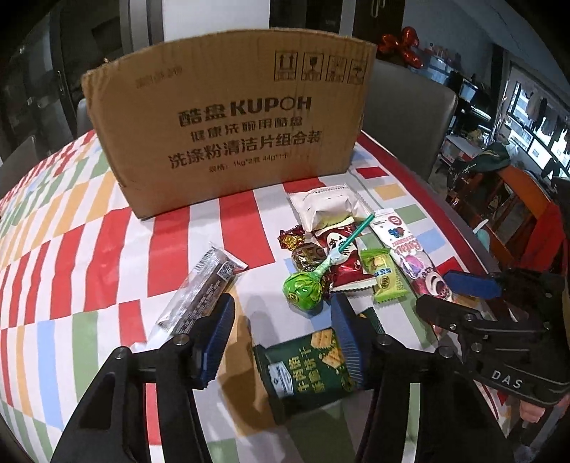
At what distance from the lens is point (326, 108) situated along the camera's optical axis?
158 mm

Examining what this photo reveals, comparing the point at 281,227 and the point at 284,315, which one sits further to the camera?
the point at 281,227

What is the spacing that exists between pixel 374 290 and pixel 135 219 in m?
0.23

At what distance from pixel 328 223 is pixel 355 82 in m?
0.13

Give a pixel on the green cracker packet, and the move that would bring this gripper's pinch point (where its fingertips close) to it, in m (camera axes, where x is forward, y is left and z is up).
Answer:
(306, 367), offset (-0.020, -0.014, -0.036)

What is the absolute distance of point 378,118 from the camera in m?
0.57

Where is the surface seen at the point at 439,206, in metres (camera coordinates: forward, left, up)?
(0.215, -0.193, 0.043)

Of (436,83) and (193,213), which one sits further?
(436,83)

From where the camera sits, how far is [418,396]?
3.99 inches

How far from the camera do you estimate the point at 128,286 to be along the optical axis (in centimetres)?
14.3

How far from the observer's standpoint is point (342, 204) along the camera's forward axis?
0.560 feet

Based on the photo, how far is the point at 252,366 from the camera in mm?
119

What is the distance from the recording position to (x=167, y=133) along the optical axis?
0.13 meters

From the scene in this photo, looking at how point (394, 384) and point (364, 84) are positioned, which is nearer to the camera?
point (394, 384)

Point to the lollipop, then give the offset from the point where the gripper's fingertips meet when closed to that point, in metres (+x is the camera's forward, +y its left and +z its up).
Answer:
[302,288], offset (-0.001, -0.012, 0.007)

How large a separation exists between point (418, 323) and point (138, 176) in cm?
24.9

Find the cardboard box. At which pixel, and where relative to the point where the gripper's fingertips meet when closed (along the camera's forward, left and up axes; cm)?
[228,125], offset (1.3, 4.0, 12.2)

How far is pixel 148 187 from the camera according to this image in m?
0.16

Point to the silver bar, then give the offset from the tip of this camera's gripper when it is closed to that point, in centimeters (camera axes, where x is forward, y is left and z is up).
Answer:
(199, 291), offset (0.1, 5.3, 0.3)

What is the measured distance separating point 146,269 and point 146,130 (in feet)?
0.36

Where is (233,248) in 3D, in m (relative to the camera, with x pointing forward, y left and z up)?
(0.171, 0.039, -0.005)
